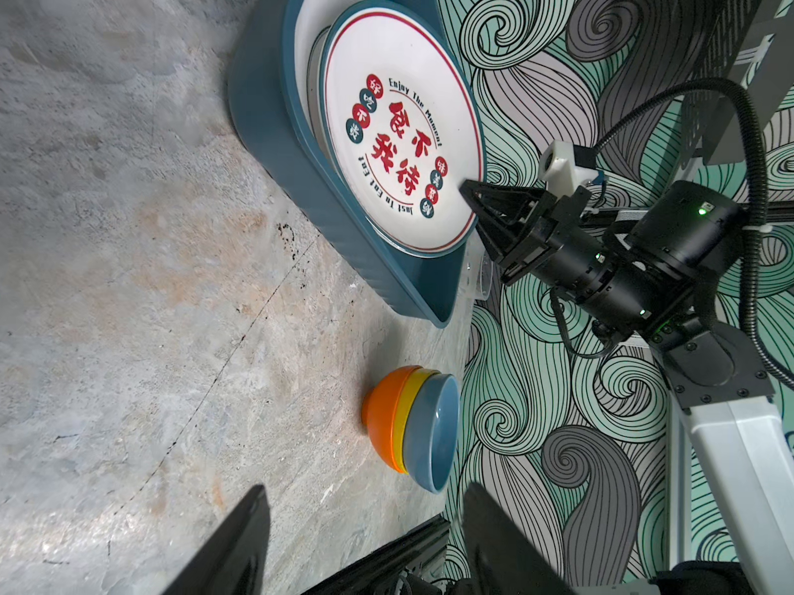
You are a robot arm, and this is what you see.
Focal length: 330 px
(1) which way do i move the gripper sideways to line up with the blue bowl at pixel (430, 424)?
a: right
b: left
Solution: a
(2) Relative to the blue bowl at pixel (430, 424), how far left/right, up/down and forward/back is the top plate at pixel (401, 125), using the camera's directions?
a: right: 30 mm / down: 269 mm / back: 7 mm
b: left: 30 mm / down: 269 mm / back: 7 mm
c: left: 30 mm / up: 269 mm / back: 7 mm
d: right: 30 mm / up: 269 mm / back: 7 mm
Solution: c
